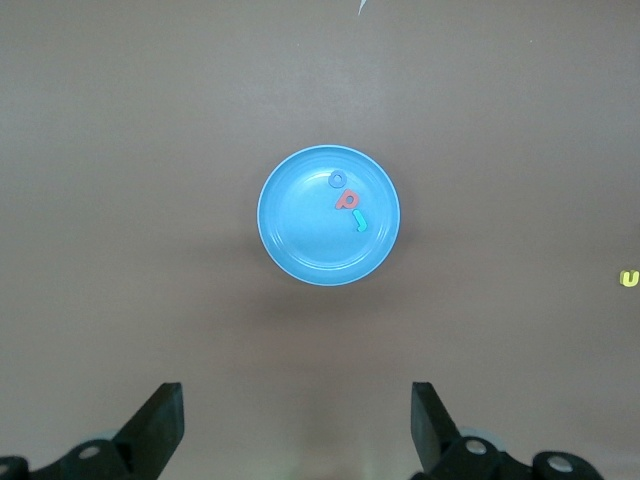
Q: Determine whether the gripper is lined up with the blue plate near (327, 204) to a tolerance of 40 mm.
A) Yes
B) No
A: B)
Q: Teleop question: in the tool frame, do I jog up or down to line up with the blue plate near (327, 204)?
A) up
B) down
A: A)
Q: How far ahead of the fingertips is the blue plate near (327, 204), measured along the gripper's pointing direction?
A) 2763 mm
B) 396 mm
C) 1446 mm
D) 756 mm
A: B)
